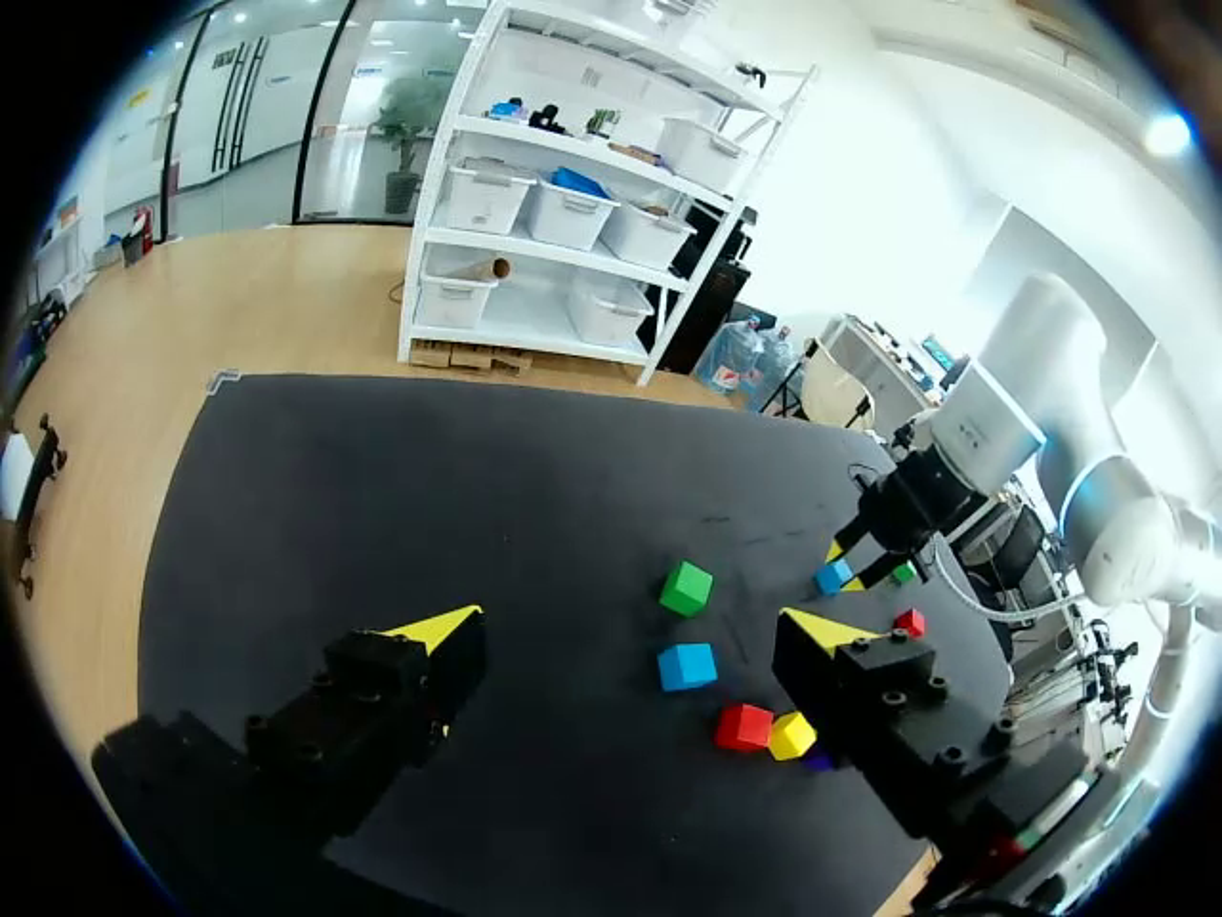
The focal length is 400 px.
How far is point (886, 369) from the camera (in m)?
2.799
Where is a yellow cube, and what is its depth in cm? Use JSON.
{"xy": [791, 740], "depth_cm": 23.8}
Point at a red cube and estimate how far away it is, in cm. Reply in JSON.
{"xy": [745, 726], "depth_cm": 23.7}
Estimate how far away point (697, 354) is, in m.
2.094
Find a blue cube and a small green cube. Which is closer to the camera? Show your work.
Blue cube: pixel (684, 667), depth: about 25.5 cm
Small green cube: pixel (684, 593), depth: about 30.1 cm
Compare the depths: 25.5 < 30.1
Closer: blue cube
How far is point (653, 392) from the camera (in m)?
1.935
